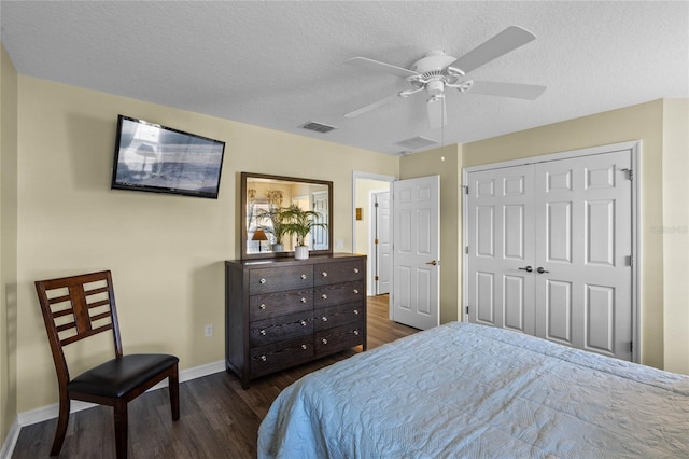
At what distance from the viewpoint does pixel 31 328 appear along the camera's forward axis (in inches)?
88.8

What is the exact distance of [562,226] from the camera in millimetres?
3207

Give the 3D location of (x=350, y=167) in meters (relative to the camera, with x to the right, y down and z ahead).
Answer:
(0.08, -0.82, 4.18)

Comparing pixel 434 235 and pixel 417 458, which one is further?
pixel 434 235

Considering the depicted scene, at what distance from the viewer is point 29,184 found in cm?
224

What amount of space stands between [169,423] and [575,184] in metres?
4.07

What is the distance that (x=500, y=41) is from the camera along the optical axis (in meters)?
1.34

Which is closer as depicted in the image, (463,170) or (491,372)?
(491,372)

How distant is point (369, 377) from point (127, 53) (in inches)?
93.5

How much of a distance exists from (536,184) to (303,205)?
101 inches

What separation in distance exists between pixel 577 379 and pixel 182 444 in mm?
2356

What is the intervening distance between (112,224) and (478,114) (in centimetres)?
335

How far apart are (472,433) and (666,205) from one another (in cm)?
287

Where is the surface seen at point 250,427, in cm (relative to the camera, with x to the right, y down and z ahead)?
(-66, 139, 223)

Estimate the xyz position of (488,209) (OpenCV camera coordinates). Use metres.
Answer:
(1.73, -0.24, 3.81)

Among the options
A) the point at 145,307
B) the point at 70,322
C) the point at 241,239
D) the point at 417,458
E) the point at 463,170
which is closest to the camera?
the point at 417,458

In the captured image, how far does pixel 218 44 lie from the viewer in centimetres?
186

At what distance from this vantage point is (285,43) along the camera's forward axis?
1843 millimetres

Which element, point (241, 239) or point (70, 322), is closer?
point (70, 322)

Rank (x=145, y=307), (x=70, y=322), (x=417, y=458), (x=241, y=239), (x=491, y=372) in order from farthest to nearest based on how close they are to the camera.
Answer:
1. (x=241, y=239)
2. (x=145, y=307)
3. (x=70, y=322)
4. (x=491, y=372)
5. (x=417, y=458)

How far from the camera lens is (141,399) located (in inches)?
102

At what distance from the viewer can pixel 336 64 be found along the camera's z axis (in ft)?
6.80

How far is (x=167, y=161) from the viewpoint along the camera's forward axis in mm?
2611
